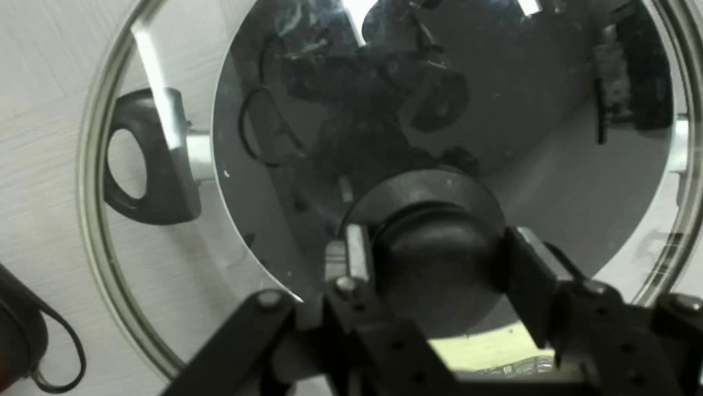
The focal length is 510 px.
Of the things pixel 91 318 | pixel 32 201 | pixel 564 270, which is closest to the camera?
pixel 564 270

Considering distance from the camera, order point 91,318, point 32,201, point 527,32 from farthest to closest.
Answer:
point 91,318, point 32,201, point 527,32

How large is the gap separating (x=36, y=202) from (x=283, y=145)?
336mm

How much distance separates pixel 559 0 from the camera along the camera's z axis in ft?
0.633

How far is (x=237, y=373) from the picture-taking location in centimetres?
9.4

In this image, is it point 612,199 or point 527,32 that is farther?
point 612,199

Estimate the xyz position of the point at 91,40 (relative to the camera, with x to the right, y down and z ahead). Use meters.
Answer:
(-0.192, -0.116, 0.372)

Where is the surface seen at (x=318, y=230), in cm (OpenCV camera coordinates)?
(-1.4, 1.4, 21.3)

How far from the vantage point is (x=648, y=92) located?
0.676 ft

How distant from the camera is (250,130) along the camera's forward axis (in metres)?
0.200

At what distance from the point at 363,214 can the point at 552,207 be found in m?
0.095

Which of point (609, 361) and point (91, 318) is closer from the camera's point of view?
point (609, 361)

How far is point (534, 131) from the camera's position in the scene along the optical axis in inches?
8.16

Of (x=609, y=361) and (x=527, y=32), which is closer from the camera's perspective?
(x=609, y=361)

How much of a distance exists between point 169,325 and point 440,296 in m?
0.385

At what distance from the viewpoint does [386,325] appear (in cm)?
10.3

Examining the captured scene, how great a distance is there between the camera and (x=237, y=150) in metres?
0.202

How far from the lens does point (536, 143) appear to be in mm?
209

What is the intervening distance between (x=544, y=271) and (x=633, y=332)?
3.8cm

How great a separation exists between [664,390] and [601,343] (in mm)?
14

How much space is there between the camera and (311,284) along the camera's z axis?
21.7cm

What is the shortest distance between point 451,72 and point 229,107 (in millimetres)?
87

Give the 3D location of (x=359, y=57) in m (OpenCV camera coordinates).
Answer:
(0.003, -0.054, 0.194)
